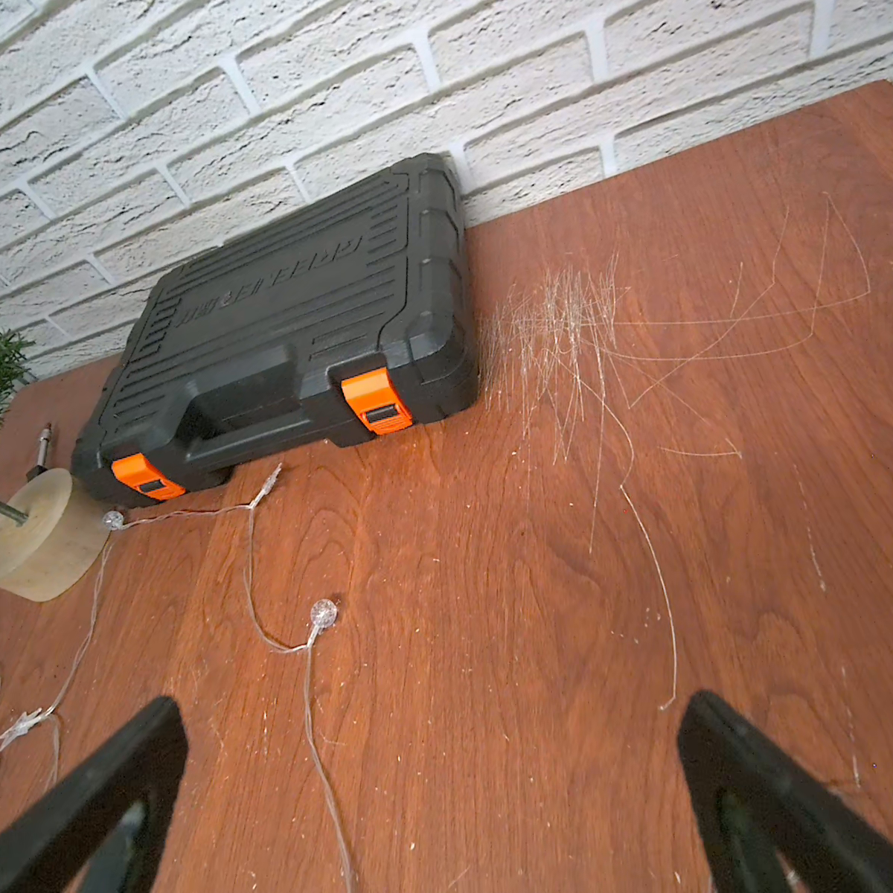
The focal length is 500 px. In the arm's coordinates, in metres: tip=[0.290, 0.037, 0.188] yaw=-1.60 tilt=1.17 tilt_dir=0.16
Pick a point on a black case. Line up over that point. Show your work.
Black case: pixel (287, 324)
Going straight down, the gripper lands at: (598, 803)
Error right in the image ≈ -0.178 m
Error up in the image ≈ 0.299 m
Image right, in the arm's axes = (cos(yaw), sin(yaw)) = (cos(-1.60), sin(-1.60)) = (-0.029, -1.000)
Image up, in the arm's axes = (-sin(yaw), cos(yaw)) = (1.000, -0.029)
Move = error right * image right + error up * image up = -0.178 * (-0.029, -1.000) + 0.299 * (1.000, -0.029) = (0.304, 0.169) m
New position = tip + move = (0.290, 0.037) + (0.304, 0.169) = (0.594, 0.206) m
Length of the move = sqrt(0.304^2 + 0.169^2) = 0.348 m
Already lined up (within 0.02 m)? 0.348 >= 0.02, so no
